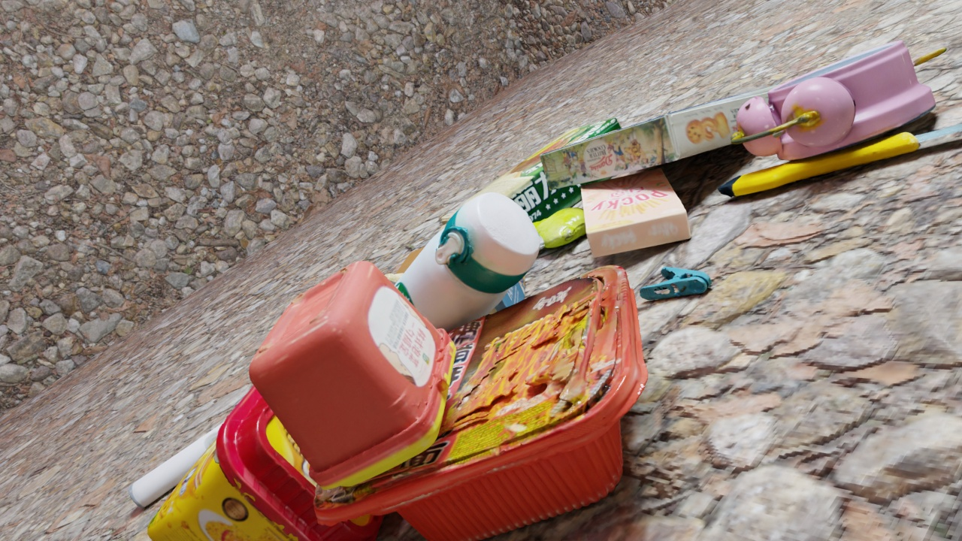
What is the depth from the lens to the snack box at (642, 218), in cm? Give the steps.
Edges: (585, 230), (686, 210)
Physical size across the line of sight: about 9.6 cm
Size in pixels = sqrt((686 - 585)^2 + (230 - 210)^2) = 103 px
Focal length: about 690 px
Depth = focal length * physical size / size in pixels = 690 * 9.6 / 103 = 64.3 cm
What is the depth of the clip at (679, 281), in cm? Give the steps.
Edges: (639, 290), (711, 280)
Physical size across the line of sight: about 5.2 cm
Size in pixels = sqrt((711 - 639)^2 + (290 - 280)^2) = 73 px
Depth = focal length * physical size / size in pixels = 690 * 5.2 / 73 = 49.2 cm
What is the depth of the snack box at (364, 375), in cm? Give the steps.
Edges: (305, 291), (413, 457)
Physical size across the line of sight: about 9.9 cm
Size in pixels = sqrt((413 - 305)^2 + (457 - 291)^2) = 198 px
Depth = focal length * physical size / size in pixels = 690 * 9.9 / 198 = 34.5 cm
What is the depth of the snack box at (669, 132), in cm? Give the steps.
Edges: (542, 164), (767, 96)
Physical size across the line of sight: about 24.4 cm
Size in pixels = sqrt((767 - 542)^2 + (164 - 96)^2) = 235 px
Depth = focal length * physical size / size in pixels = 690 * 24.4 / 235 = 71.6 cm
